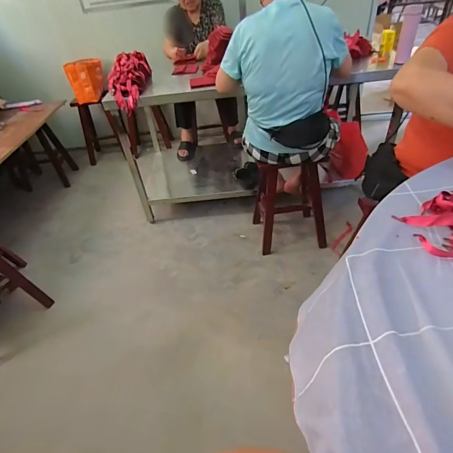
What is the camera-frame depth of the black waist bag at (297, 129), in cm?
132.0
